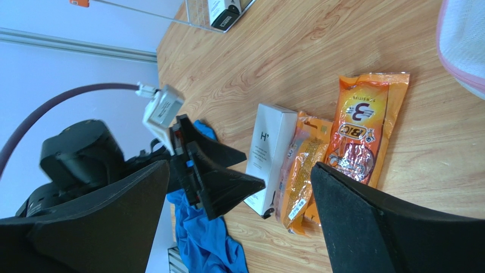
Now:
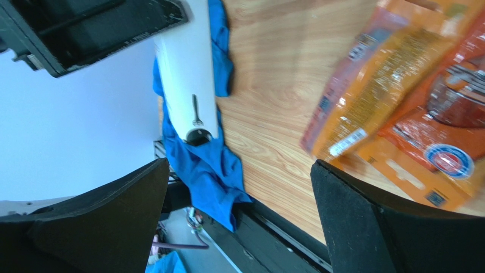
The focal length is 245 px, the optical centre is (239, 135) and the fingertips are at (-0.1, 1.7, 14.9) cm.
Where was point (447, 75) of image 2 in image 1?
[329, 159]
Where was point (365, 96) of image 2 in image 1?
[299, 178]
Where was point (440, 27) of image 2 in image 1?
[321, 136]
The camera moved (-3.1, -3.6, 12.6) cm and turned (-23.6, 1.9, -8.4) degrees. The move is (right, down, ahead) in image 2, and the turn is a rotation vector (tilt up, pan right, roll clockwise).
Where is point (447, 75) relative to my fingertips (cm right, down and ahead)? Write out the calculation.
Same point in image 1: (329, 159)
Lens distortion: small
With the camera's turn undone = (329, 159) rotated by (23.6, -1.9, 8.4) degrees = (326, 69)
Parallax in x = 326 - 447 = -121 px
Pixels from centre = 326 - 239 = 87 px
Depth = (focal length * move right - pixels from centre * move ahead) / parallax = (245 * (-3.1) - 87 * 12.6) / (-121) = (-759.5 - 1096.2) / (-121) = -1855.7 / (-121) = 15.3 cm
Right of the camera = (x - centre x) * depth / focal length = (447 - 239) * 15.3 / 245 = 13.0 cm
Down from the camera = (y - centre y) * depth / focal length = (75 - 135) * 15.3 / 245 = -3.7 cm
From the fingertips = (right, down, depth) - fingertips = (13.0, -3.7, 15.3) - (-0.1, 1.7, 14.9) = (13.1, -5.4, 0.4) cm
Would the fingertips close on that exact spot? no
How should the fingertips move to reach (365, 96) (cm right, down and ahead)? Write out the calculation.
Same point in image 1: (299, 178)
Lens distortion: small
With the camera's turn undone = (299, 178) rotated by (23.6, -1.9, 8.4) degrees = (291, 84)
Parallax in x = 291 - 365 = -74 px
Pixels from centre = 291 - 239 = 52 px
Depth = (focal length * move right - pixels from centre * move ahead) / parallax = (245 * (-3.1) - 52 * 12.6) / (-74) = (-759.5 - 655.2) / (-74) = -1414.7 / (-74) = 19.1 cm
Right of the camera = (x - centre x) * depth / focal length = (365 - 239) * 19.1 / 245 = 9.8 cm
Down from the camera = (y - centre y) * depth / focal length = (96 - 135) * 19.1 / 245 = -3.0 cm
From the fingertips = (right, down, depth) - fingertips = (9.8, -3.0, 19.1) - (-0.1, 1.7, 14.9) = (9.9, -4.7, 4.2) cm
Would the fingertips close on that exact spot? no
